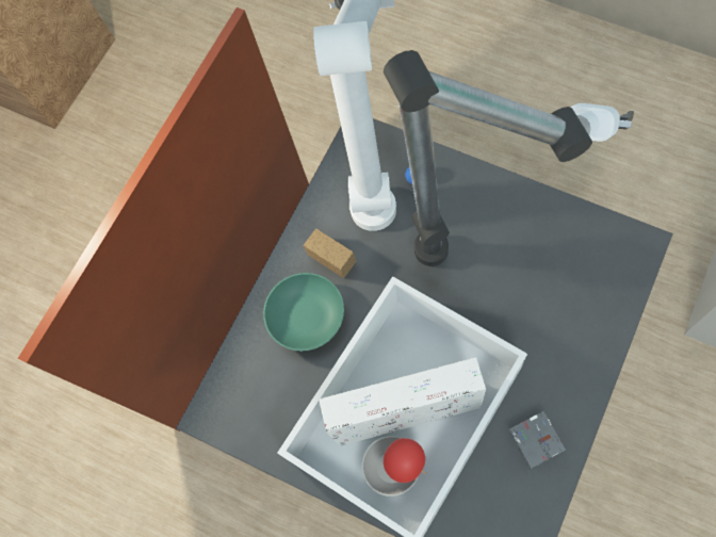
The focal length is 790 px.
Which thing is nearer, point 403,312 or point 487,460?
point 487,460

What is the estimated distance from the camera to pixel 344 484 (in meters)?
1.55

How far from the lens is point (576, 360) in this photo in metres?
1.58

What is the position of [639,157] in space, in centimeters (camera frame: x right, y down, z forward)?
(87.4, -34.6, 241.4)

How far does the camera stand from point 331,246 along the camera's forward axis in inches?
65.31

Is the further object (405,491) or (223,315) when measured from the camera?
(223,315)

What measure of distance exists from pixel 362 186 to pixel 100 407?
3.935ft

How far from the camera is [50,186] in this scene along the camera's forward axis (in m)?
2.59

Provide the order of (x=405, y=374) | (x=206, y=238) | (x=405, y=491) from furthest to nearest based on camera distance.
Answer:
(x=206, y=238)
(x=405, y=374)
(x=405, y=491)

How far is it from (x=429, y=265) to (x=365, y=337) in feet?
0.73

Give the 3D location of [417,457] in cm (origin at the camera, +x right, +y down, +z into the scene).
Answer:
(10.9, 34.8, 145.3)

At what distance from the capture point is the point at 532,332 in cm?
161.2

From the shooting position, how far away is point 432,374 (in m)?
1.40

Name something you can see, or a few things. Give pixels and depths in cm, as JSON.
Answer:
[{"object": "box", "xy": [404, 402], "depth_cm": 138.7}, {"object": "bowl", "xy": [304, 311], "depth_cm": 167.4}]

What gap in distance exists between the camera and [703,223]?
2.32 m

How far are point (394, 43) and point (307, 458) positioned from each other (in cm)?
157.2

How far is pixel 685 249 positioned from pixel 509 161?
590 mm

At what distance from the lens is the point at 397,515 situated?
1518 mm
